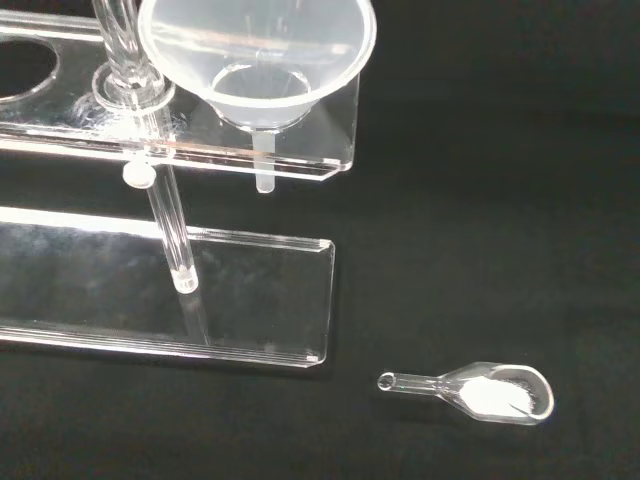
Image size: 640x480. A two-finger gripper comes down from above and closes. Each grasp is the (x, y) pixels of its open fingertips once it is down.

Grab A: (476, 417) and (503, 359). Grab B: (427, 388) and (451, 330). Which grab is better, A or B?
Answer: A

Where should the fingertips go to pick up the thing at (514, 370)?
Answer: [[488, 424], [495, 355]]

